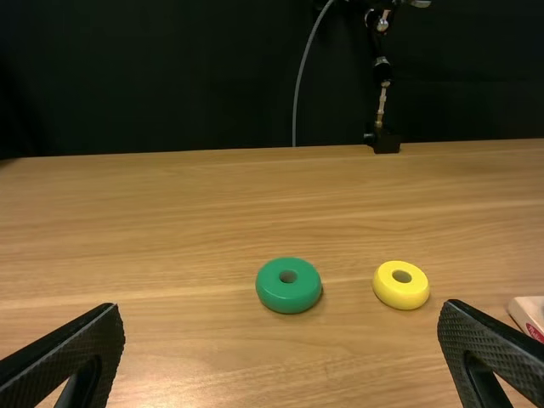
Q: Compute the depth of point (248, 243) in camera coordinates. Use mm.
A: 366 mm
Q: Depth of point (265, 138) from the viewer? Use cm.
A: 69.1 cm
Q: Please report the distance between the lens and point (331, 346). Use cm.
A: 25.3 cm
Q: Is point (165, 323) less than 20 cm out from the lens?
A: nope
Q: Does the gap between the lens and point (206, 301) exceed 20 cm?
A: yep
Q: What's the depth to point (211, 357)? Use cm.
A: 24.5 cm
